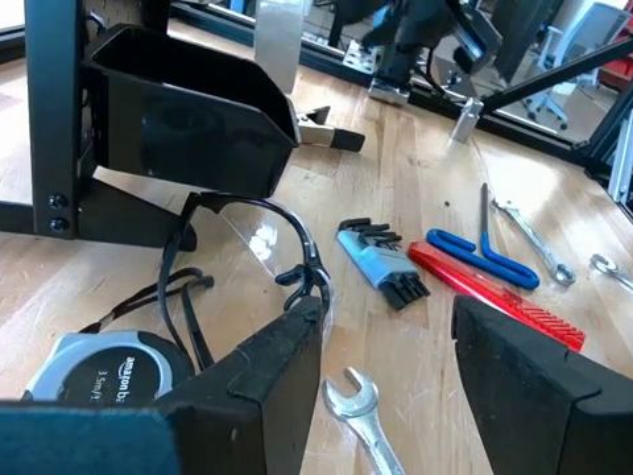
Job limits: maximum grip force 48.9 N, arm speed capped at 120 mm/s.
What is the true 3D distance from point x=106, y=325 to the tape measure seen at x=108, y=367? Give it in cm.
=> 5.3 centimetres
What's the range from the camera to the tape measure seen at x=108, y=367? Give it in cm.
=> 17.1 centimetres
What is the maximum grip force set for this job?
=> 48.9 N
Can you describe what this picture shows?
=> A robot gripper's dark jaws reach over a wooden workbench scattered with hand tools, including wrenches, a set of hex keys and a tape measure, with a black bin mounted on a frame at the left.
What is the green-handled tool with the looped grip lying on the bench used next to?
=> The looped grip is blue, not green, and it lies beside a red tool.
